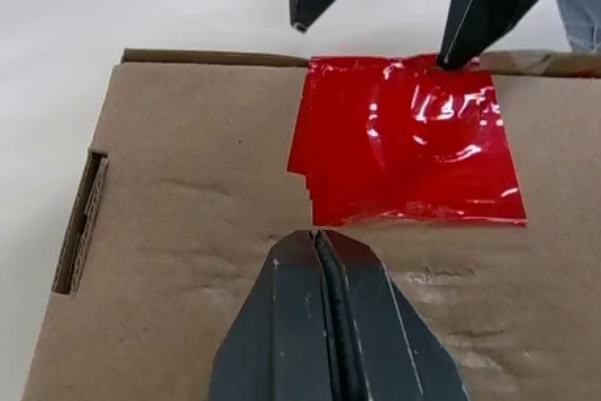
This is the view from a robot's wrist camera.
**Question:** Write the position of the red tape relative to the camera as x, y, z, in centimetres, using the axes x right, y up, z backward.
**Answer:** (2.8, 1.8, -12.0)

